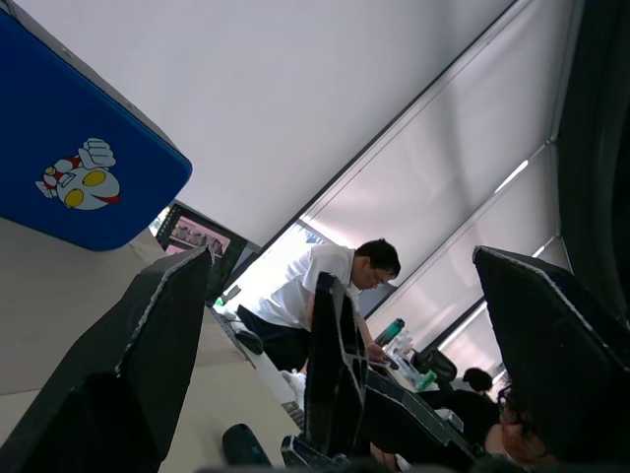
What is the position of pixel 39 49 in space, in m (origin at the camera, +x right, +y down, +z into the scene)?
(-0.267, -0.182, 0.375)

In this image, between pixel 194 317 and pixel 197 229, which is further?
pixel 197 229

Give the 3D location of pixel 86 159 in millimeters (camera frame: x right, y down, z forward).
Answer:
(-273, -93, 462)

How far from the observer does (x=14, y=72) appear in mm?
372

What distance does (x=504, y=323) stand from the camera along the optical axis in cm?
8.9

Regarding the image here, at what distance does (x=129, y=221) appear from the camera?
1.807 ft

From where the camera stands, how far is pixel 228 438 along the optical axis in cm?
43.9

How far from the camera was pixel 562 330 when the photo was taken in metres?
0.067

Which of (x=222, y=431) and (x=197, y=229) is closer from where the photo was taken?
(x=222, y=431)

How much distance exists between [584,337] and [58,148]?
51.3 cm

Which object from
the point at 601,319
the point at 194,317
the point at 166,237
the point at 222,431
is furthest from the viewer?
the point at 166,237

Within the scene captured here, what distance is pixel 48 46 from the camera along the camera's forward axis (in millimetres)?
383

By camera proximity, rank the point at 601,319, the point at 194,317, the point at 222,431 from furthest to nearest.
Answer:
1. the point at 222,431
2. the point at 194,317
3. the point at 601,319

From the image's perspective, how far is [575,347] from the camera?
2.54 inches

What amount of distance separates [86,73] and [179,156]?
15.2 centimetres

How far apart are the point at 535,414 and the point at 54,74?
1.595 feet

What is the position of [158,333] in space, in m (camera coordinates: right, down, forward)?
(-0.028, 0.017, 0.069)

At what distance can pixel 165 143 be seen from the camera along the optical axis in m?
0.534

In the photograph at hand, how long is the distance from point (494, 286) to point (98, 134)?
19.20 inches

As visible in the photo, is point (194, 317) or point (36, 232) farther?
point (36, 232)

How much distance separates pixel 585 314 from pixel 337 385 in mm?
89

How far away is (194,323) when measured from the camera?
9.1 cm
